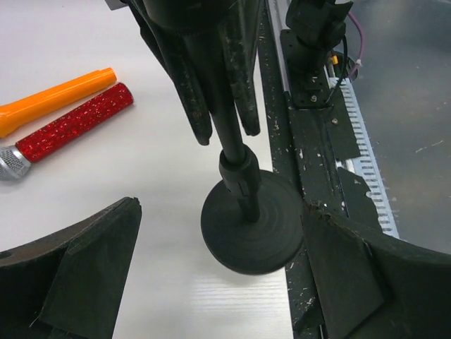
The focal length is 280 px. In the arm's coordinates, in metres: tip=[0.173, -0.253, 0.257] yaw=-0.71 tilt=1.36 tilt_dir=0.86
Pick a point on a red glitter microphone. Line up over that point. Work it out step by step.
Red glitter microphone: at (36, 146)
Where the gripper would land: (221, 255)
Error right in the picture ≈ -0.269 m
Error up in the picture ≈ 0.167 m
Picture right, in the arm's axes = (cos(yaw), sin(yaw)) = (cos(-0.71), sin(-0.71)) = (0.758, -0.652)
Picture up, in the arm's axes = (-sin(yaw), cos(yaw)) = (0.652, 0.758)
Move = error right × picture right + error up × picture up = -0.269 × (0.758, -0.652) + 0.167 × (0.652, 0.758) = (-0.095, 0.302) m
Target = tip + move = (0.173, -0.253) + (-0.095, 0.302) = (0.078, 0.049) m
Length of the move = √((-0.095)² + 0.302²) = 0.317 m
Lined up to begin with (within 0.02 m)? 0.317 ≥ 0.02, so no
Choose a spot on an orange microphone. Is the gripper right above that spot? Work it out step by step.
Orange microphone: at (24, 111)
Where the gripper would land: (221, 255)
Error right in the picture ≈ -0.311 m
Error up in the picture ≈ 0.234 m
Picture right, in the arm's axes = (cos(yaw), sin(yaw)) = (cos(-0.71), sin(-0.71)) = (0.758, -0.652)
Picture up, in the arm's axes = (-sin(yaw), cos(yaw)) = (0.652, 0.758)
Move = error right × picture right + error up × picture up = -0.311 × (0.758, -0.652) + 0.234 × (0.652, 0.758) = (-0.083, 0.380) m
Target = tip + move = (0.173, -0.253) + (-0.083, 0.380) = (0.090, 0.127) m
Length of the move = √((-0.083)² + 0.380²) = 0.389 m
Lined up (within 0.02 m)? 0.389 ≥ 0.02, so no
